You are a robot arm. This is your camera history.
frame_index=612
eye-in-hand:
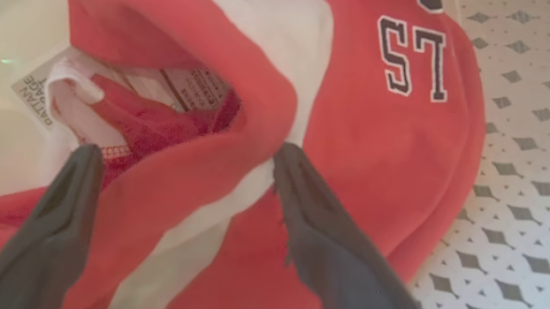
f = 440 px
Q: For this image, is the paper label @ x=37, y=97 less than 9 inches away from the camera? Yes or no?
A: yes
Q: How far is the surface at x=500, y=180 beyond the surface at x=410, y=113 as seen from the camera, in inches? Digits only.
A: 1.4
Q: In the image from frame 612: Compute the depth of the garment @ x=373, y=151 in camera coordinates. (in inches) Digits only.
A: 5.8
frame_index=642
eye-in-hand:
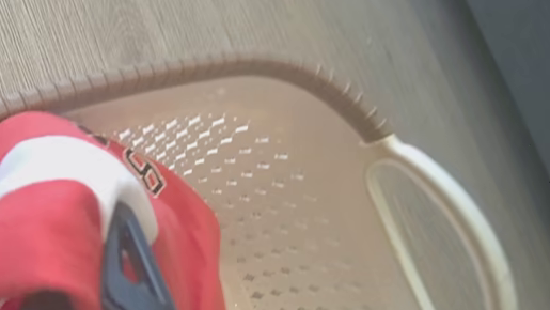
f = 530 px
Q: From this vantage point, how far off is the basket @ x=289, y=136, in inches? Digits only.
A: 10.3
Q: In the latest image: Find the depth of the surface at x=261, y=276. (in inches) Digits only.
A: 13.3
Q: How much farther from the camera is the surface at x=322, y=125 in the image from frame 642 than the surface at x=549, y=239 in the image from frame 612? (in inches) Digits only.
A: 3.4
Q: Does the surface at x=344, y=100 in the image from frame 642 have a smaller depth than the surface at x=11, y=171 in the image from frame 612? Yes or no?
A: no
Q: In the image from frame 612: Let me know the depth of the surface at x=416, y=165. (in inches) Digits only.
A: 6.0
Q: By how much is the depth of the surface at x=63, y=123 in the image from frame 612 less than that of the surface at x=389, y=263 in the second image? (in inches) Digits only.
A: 5.1
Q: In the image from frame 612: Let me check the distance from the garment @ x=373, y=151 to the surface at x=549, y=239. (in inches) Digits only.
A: 2.8
